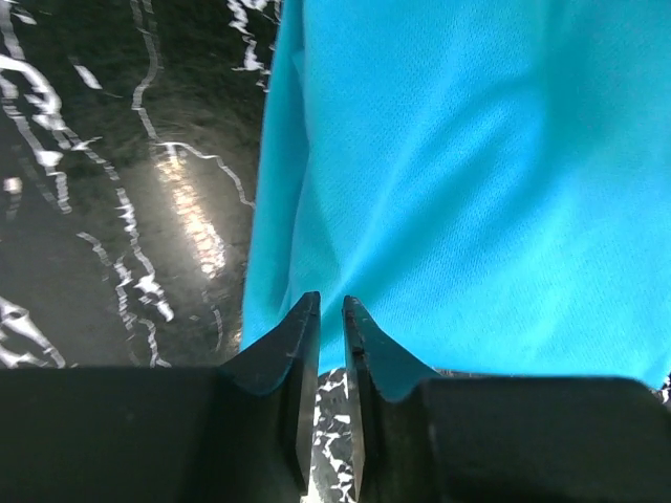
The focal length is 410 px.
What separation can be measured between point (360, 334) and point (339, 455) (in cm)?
18.9

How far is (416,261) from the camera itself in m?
0.17

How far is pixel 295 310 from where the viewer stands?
124 millimetres

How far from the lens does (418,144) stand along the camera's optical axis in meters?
0.15

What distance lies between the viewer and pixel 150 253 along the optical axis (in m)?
0.20

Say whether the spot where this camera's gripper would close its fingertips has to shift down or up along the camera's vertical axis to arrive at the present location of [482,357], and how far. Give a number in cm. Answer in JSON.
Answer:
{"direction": "down", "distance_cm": 3.1}

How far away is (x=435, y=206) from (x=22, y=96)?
0.575ft

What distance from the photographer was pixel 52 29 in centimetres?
15.9

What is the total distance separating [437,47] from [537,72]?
40mm

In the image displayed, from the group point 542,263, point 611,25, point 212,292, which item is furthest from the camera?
point 212,292

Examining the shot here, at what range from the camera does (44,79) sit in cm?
16.5

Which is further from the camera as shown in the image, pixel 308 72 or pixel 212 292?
pixel 212 292

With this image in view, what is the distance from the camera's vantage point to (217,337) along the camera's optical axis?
218 millimetres

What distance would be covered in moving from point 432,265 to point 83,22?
0.17 meters

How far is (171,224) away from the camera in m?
0.19

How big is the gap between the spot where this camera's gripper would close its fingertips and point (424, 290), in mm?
49

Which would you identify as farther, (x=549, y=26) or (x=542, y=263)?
(x=542, y=263)

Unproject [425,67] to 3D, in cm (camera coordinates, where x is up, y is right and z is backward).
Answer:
(6.7, 3.1, -14.5)

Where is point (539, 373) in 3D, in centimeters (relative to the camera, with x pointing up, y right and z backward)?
(-6.0, 10.2, -20.5)

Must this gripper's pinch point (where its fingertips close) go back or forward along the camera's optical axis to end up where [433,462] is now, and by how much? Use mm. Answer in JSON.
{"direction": "back", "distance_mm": 115}

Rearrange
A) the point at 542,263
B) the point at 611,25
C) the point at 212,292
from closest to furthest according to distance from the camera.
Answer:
the point at 611,25, the point at 542,263, the point at 212,292

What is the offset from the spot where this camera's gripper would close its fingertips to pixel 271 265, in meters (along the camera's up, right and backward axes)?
(0.015, -0.028, -0.037)

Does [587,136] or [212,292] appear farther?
[212,292]

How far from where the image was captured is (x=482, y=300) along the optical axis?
182 millimetres

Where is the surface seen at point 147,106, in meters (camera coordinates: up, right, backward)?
(0.064, -0.081, -0.173)

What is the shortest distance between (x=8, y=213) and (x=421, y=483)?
0.21m

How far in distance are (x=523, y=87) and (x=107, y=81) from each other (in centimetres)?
16.7
